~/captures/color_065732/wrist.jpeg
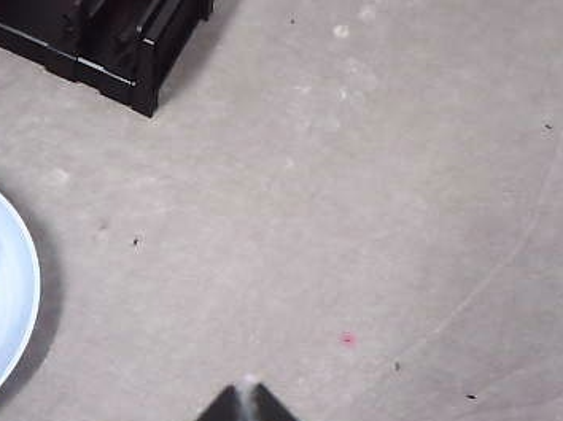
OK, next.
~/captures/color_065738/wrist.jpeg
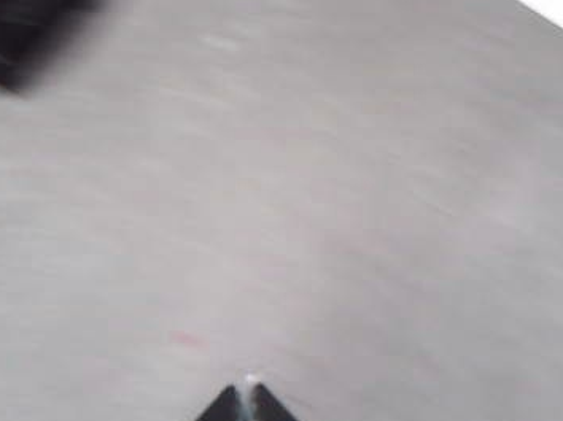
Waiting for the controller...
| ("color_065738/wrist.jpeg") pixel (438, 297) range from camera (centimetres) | 58.5 |
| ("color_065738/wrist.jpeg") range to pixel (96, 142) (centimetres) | 52.6 |
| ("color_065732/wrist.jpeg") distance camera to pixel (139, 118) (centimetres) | 53.7 |
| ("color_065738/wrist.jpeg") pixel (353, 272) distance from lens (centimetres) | 56.4 |
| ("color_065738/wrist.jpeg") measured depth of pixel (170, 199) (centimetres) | 52.9 |
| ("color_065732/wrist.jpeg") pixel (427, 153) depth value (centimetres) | 57.2 |
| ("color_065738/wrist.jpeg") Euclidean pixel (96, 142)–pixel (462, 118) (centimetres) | 34.9 |
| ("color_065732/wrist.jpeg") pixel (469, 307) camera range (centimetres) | 51.6 |
